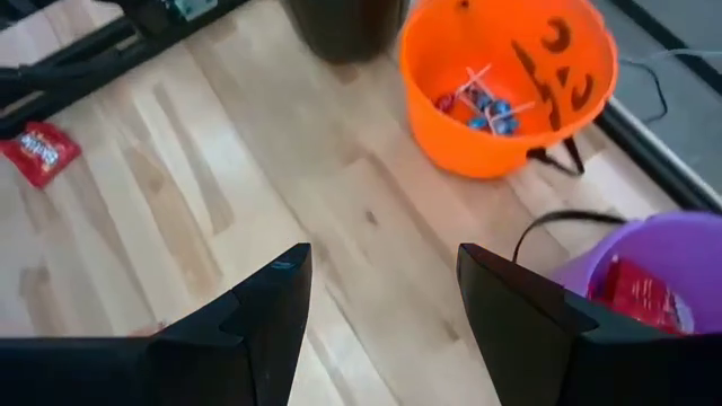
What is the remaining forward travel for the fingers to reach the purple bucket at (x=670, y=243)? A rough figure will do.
Still 16 centimetres.
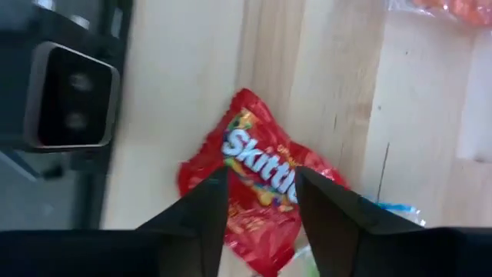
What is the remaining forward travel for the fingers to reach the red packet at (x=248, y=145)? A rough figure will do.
Still 2 centimetres.
